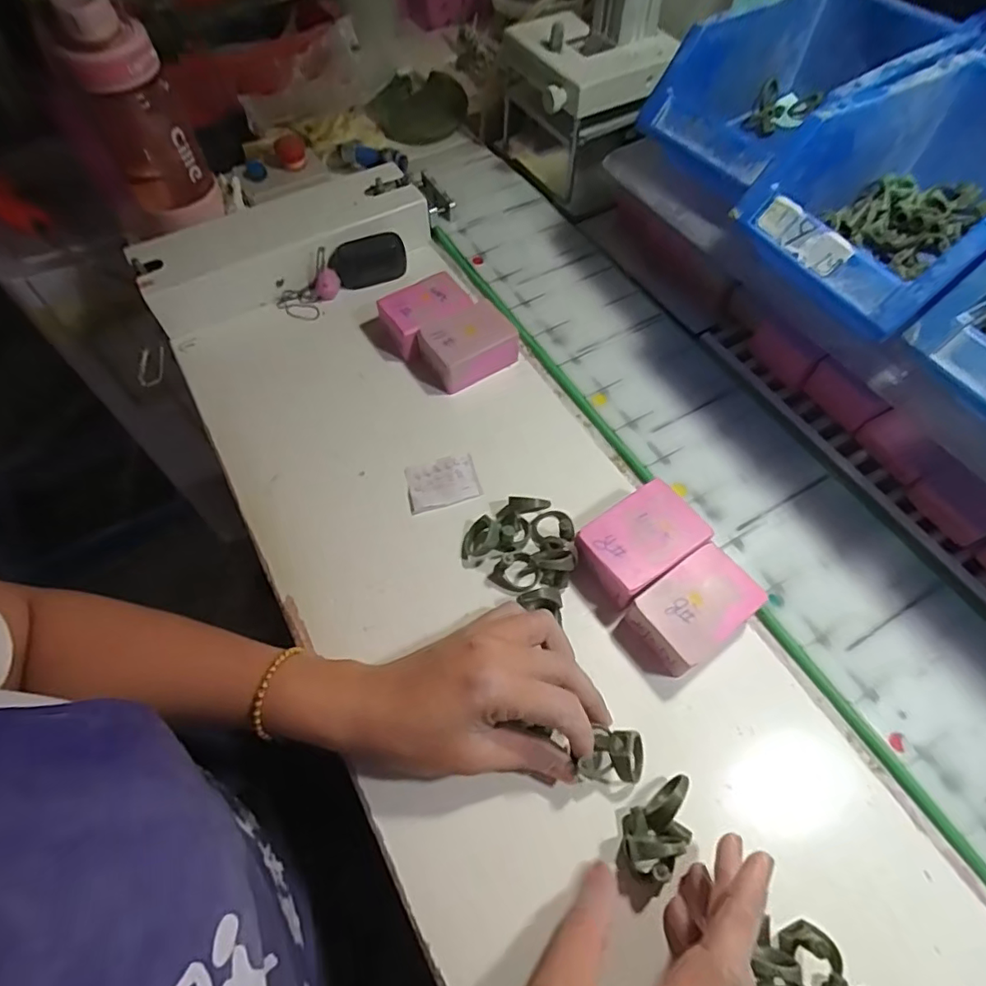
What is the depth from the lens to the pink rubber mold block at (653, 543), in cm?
37.1
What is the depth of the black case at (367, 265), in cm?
52.0
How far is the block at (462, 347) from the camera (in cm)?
45.8
